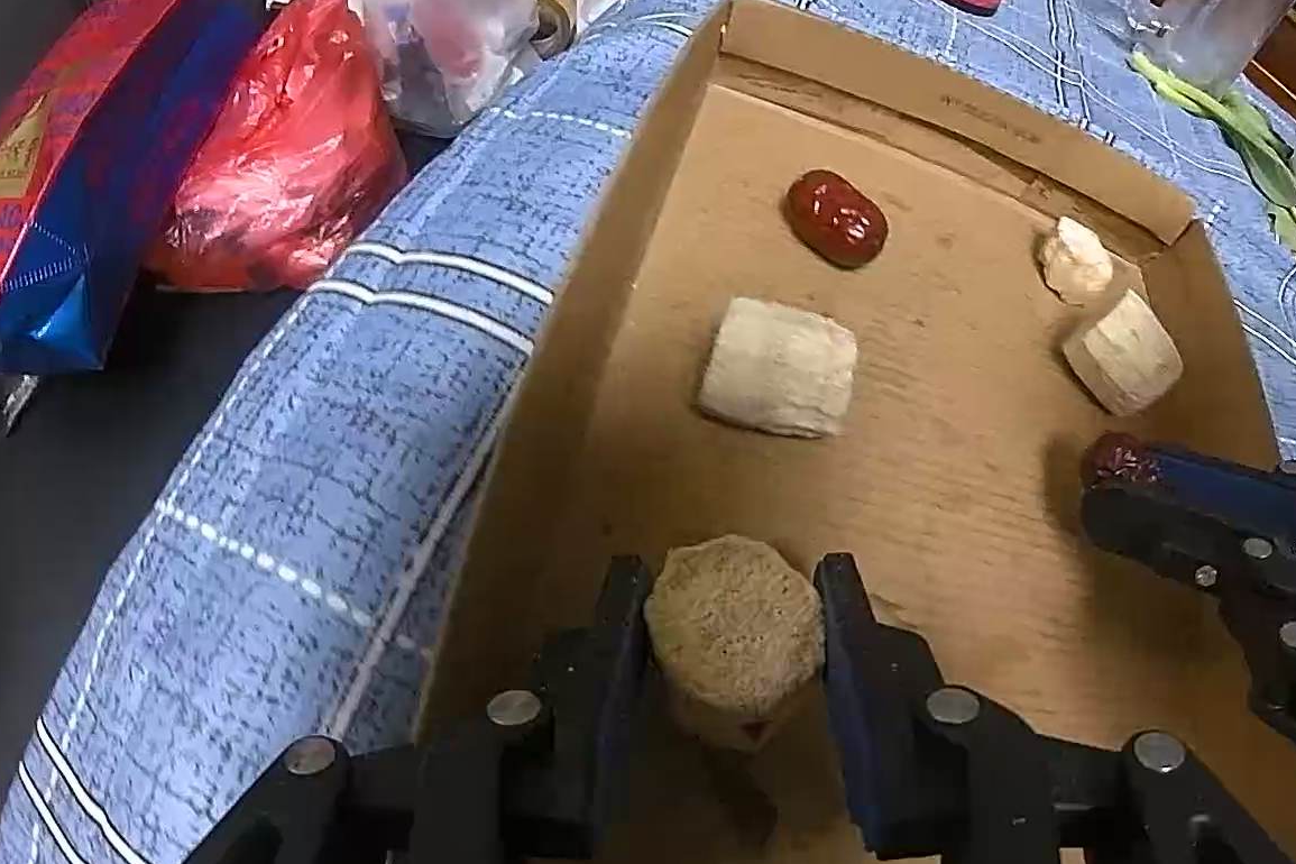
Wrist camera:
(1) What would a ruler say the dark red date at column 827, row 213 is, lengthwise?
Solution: It's 3 cm long.
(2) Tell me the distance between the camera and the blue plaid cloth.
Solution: It's 10 cm away.
